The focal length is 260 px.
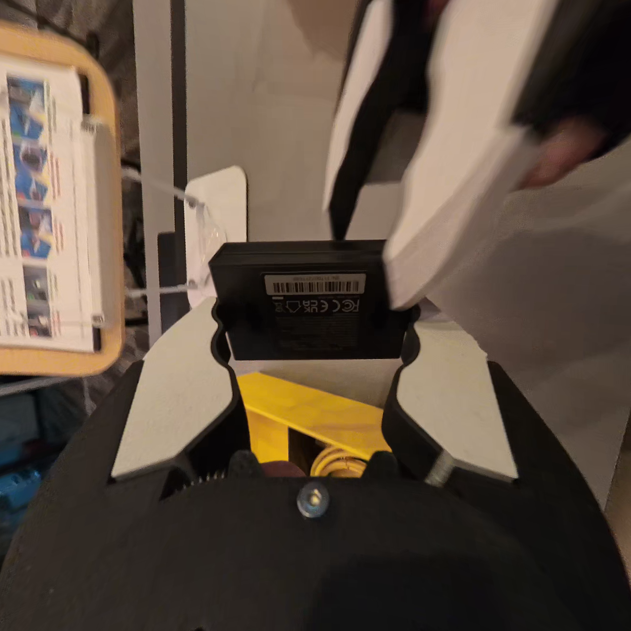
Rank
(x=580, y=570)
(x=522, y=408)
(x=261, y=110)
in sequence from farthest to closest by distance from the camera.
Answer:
1. (x=261, y=110)
2. (x=522, y=408)
3. (x=580, y=570)

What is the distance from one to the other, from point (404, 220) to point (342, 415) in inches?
9.00

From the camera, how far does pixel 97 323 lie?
0.293 m

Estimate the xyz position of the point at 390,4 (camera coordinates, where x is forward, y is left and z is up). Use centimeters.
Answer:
(9.1, -2.6, 10.8)

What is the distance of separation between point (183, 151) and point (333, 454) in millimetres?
540

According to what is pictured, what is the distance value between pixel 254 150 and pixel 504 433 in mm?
423

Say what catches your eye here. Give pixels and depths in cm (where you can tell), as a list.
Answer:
- printed sheet (51, 204): 27.5 cm
- black switch (314, 327): 12.0 cm
- bin (307, 406): 28.6 cm
- coiled yellow ethernet cord (334, 464)

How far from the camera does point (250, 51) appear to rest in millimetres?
356

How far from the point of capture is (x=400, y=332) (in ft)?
0.393

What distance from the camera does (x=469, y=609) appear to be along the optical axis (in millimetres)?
38

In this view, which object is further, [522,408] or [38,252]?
[38,252]

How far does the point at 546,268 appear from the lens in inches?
8.08

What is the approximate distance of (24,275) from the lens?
28.6 centimetres

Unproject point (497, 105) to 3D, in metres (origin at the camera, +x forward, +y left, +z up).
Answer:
(0.058, -0.040, 0.046)

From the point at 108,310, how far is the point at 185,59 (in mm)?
442

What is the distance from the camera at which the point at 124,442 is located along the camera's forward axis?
2.45 inches

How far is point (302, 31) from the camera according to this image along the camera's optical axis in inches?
12.11

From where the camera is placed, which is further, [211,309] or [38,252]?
[38,252]
